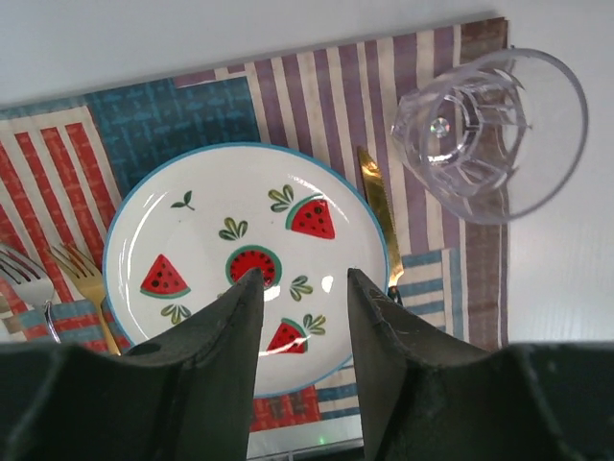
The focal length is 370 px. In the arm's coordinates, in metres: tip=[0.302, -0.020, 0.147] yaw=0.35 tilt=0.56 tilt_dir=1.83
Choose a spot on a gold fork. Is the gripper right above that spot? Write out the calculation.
Gold fork: pixel (80, 268)
Where the gripper would land: (297, 203)
Gap right in the image ≈ -0.163 m
Gap up in the image ≈ -0.047 m
Image right, in the arm's axes = (cos(yaw), sin(yaw)) = (cos(0.35), sin(0.35)) = (0.939, 0.343)
Image up, in the arm's axes = (-sin(yaw), cos(yaw)) = (-0.343, 0.939)
Move = gap right × image right + gap up × image up = -0.163 × (0.939, 0.343) + (-0.047) × (-0.343, 0.939) = (-0.137, -0.100) m
Goal = tip + move = (0.302, -0.020) + (-0.137, -0.100) = (0.165, -0.120) m
Distance to move = √((-0.137)² + (-0.100)²) = 0.170 m
Lined up (within 0.02 m)? 0.170 ≥ 0.02, so no
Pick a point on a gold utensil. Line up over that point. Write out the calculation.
Gold utensil: pixel (371, 175)
Where the gripper would land: (297, 203)
Gap right in the image ≈ 0.054 m
Gap up in the image ≈ 0.017 m
Image right, in the arm's axes = (cos(yaw), sin(yaw)) = (cos(0.35), sin(0.35)) = (0.939, 0.343)
Image up, in the arm's axes = (-sin(yaw), cos(yaw)) = (-0.343, 0.939)
Move = gap right × image right + gap up × image up = 0.054 × (0.939, 0.343) + 0.017 × (-0.343, 0.939) = (0.045, 0.034) m
Goal = tip + move = (0.302, -0.020) + (0.045, 0.034) = (0.347, 0.014) m
Distance to move = √(0.045² + 0.034²) = 0.056 m
Lined up to begin with (within 0.02 m)? 0.056 ≥ 0.02, so no
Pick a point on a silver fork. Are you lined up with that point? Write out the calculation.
Silver fork: pixel (33, 285)
Where the gripper would land: (297, 203)
Gap right in the image ≈ -0.201 m
Gap up in the image ≈ -0.060 m
Image right, in the arm's axes = (cos(yaw), sin(yaw)) = (cos(0.35), sin(0.35)) = (0.939, 0.343)
Image up, in the arm's axes = (-sin(yaw), cos(yaw)) = (-0.343, 0.939)
Move = gap right × image right + gap up × image up = -0.201 × (0.939, 0.343) + (-0.060) × (-0.343, 0.939) = (-0.168, -0.125) m
Goal = tip + move = (0.302, -0.020) + (-0.168, -0.125) = (0.134, -0.145) m
Distance to move = √((-0.168)² + (-0.125)²) = 0.209 m
Lined up (within 0.02 m)? 0.209 ≥ 0.02, so no
